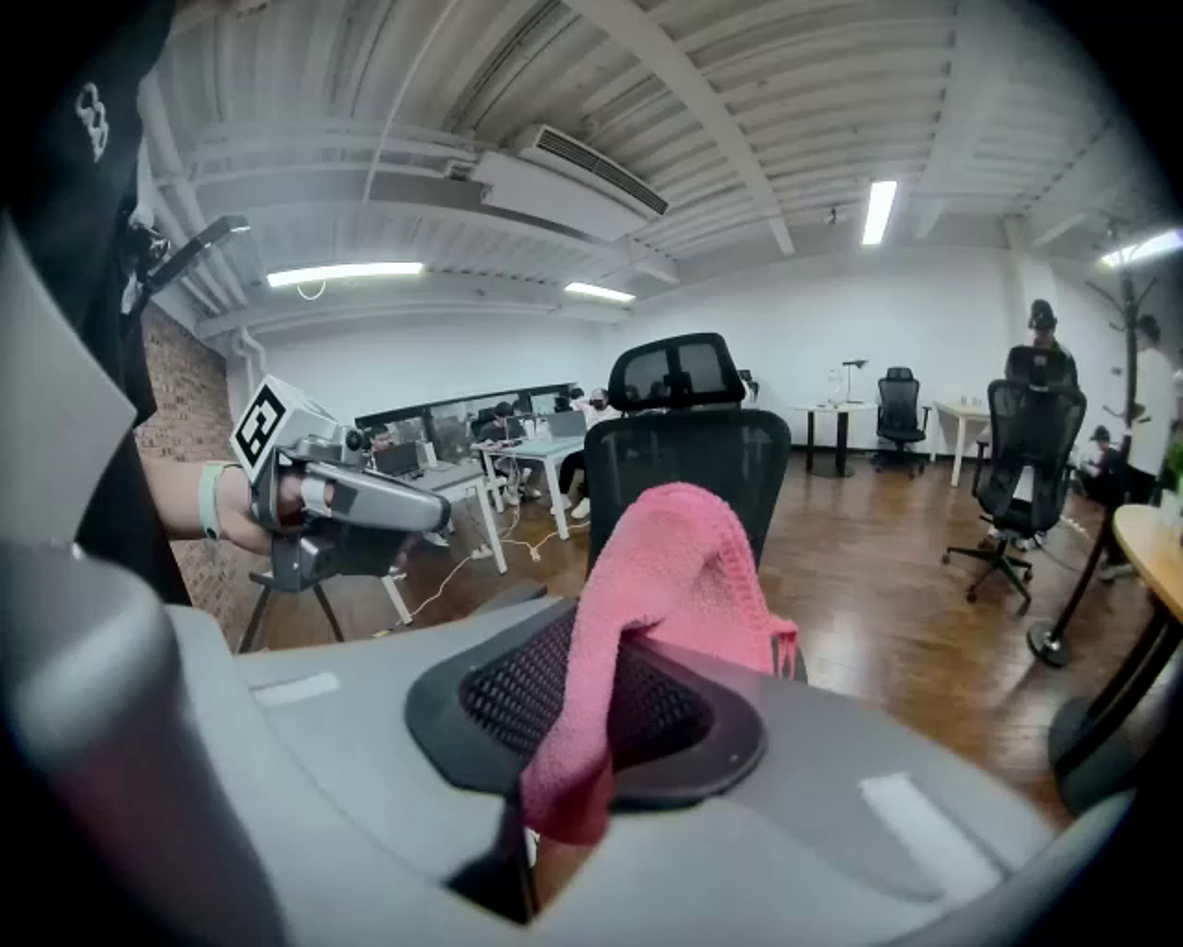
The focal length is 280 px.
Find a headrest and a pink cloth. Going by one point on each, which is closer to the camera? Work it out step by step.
Headrest: at (684, 370), depth: about 60.8 cm
Pink cloth: at (671, 578), depth: about 9.6 cm
Depths: 9.6 < 60.8
Closer to the camera: pink cloth
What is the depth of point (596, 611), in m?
0.09
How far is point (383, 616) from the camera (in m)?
1.42
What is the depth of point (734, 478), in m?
0.54
